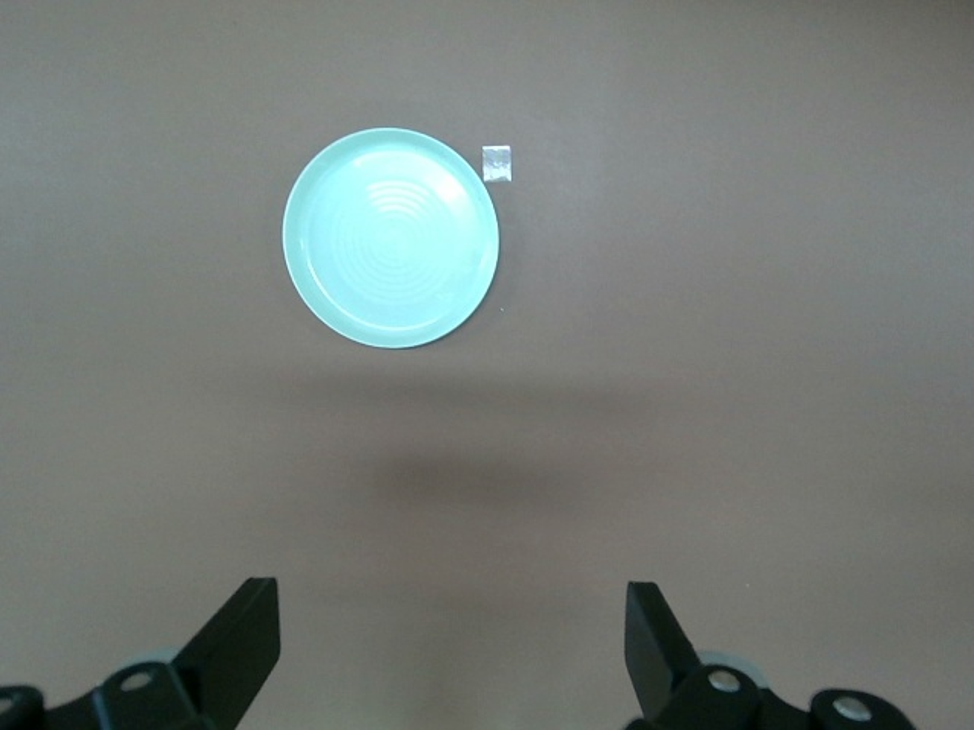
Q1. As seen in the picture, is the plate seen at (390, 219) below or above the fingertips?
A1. above

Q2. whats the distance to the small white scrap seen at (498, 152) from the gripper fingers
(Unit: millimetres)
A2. about 422 millimetres

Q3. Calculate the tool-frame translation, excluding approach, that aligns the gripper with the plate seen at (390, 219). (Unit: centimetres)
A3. left: 7.8 centimetres; up: 16.3 centimetres

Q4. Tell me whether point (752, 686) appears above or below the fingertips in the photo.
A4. below

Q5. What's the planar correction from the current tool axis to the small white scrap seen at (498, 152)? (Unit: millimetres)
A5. right: 15 millimetres; up: 219 millimetres

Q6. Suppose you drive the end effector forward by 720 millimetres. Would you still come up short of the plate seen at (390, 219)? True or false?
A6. false

